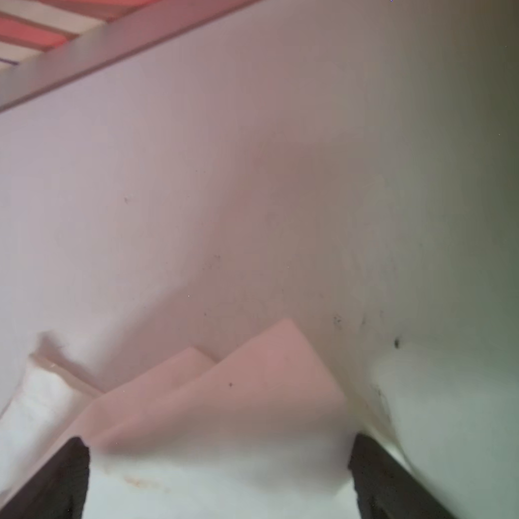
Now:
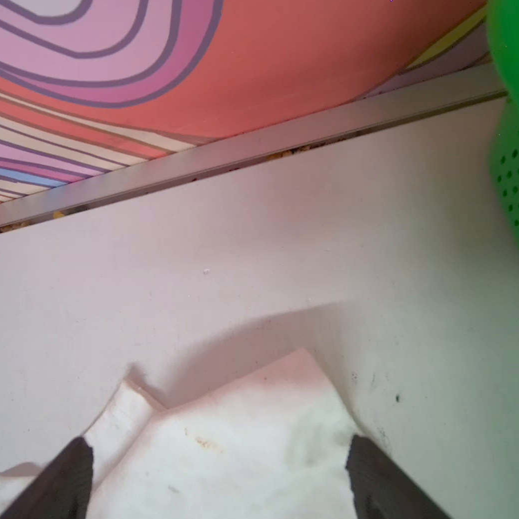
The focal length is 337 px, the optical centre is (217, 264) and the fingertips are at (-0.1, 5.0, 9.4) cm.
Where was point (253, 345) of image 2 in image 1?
[201, 294]
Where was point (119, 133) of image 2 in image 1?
out of view
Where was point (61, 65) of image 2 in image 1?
out of view
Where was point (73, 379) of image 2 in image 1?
out of view
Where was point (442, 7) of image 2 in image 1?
out of view
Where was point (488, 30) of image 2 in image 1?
out of view
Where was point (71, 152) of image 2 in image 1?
out of view
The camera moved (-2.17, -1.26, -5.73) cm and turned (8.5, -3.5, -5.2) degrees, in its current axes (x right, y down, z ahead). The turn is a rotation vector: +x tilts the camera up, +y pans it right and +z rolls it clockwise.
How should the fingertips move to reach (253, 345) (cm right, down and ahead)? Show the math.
Same point in image 1: (201, 294)
Lens distortion: small
With the camera's turn undone = (201, 294) rotated by (-8.5, 3.5, 5.2) degrees = (216, 345)
Disparity in x = 216 - 253 = -37 px
Pixels from centre = 216 - 217 = -1 px
Depth = (focal length * move right - pixels from centre * move ahead) / disparity = (337 * (-2.17) - (-1) * (-5.73)) / (-37) = (-731.29 - 5.73) / (-37) = -737.02 / (-37) = 19.9 cm
Right of the camera ~ 2.1 cm
Down from the camera ~ 4.5 cm
Offset = (right, down, depth) - fingertips = (2.1, 4.5, 19.9) - (-0.1, 5.0, 9.4) = (2.2, -0.5, 10.5) cm
Between the fingers? no
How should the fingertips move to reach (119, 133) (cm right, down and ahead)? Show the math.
Same point in image 1: out of view, so can't triangulate
Estimated depth ~ 24.5 cm
Right of the camera ~ -7.1 cm
Down from the camera ~ -8.9 cm
Offset = (right, down, depth) - fingertips = (-7.1, -8.9, 24.5) - (-0.1, 5.0, 9.4) = (-7.0, -13.9, 15.1) cm
Between the fingers? no
